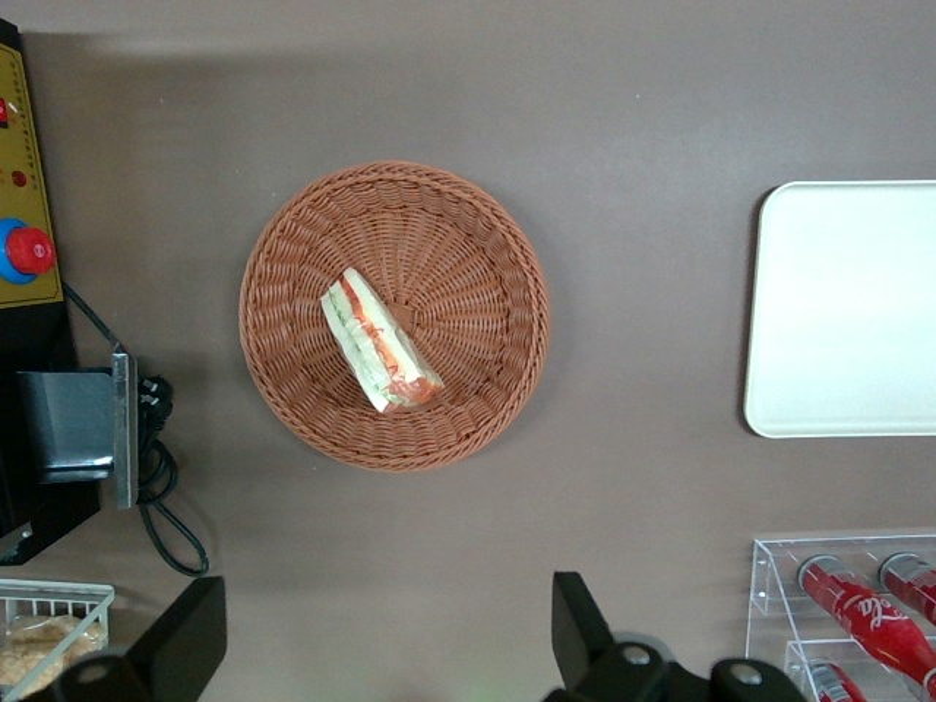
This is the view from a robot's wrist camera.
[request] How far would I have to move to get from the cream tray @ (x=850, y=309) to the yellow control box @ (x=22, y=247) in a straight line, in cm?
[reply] roughly 80.8 centimetres
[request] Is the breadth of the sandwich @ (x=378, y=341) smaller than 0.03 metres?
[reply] no
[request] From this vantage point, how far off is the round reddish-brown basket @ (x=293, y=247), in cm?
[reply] roughly 54.7 centimetres
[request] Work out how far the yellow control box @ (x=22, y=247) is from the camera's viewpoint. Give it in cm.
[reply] roughly 51.4 centimetres
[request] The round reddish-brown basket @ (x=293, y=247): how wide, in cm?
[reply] roughly 29.4 centimetres
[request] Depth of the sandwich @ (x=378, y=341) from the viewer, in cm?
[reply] roughly 50.5 centimetres
